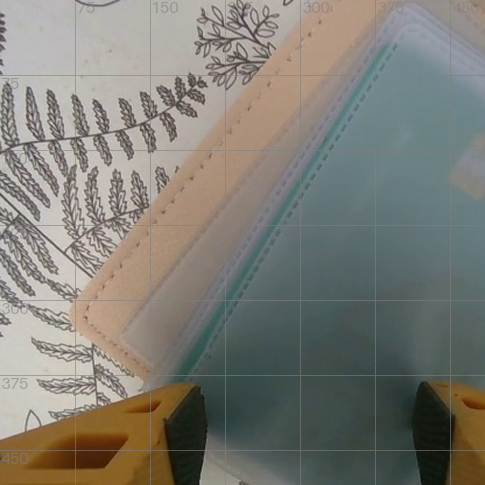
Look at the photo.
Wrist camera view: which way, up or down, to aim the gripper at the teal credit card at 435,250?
up
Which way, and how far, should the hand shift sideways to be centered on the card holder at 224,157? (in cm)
left: 1.8cm
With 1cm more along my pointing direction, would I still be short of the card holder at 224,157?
yes
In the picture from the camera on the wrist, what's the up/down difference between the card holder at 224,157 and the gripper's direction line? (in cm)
up: 4.4cm
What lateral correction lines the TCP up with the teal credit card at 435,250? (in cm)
right: 2.5cm
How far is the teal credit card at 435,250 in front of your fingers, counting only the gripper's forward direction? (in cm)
1.3cm
